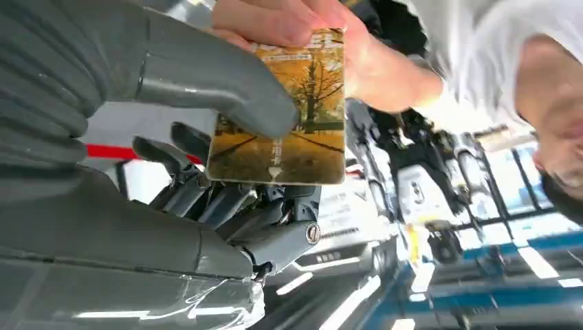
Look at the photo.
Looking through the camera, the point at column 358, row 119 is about 2.39 m away.
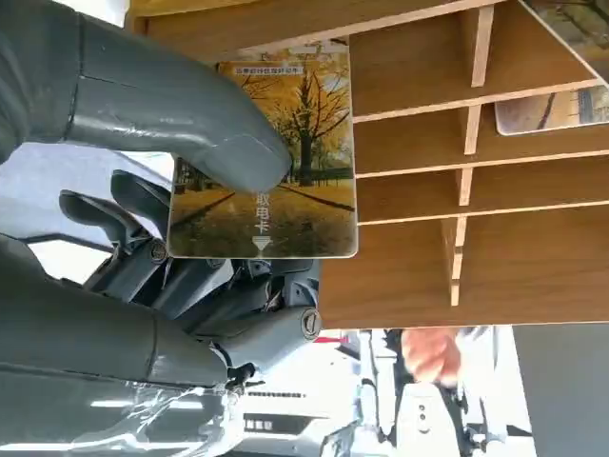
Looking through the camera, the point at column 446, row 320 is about 0.24 m away.
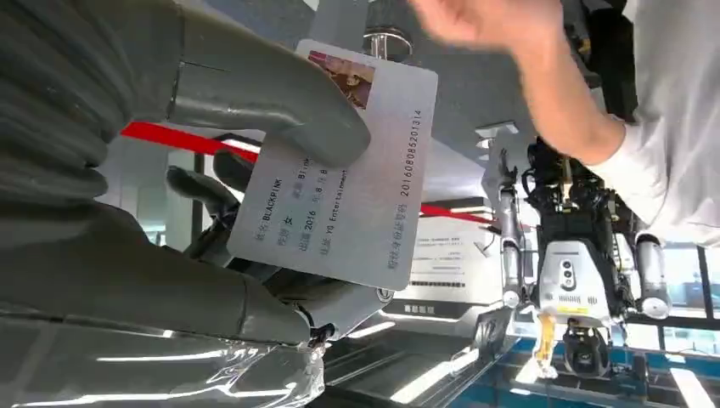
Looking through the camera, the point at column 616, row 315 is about 1.74 m away.
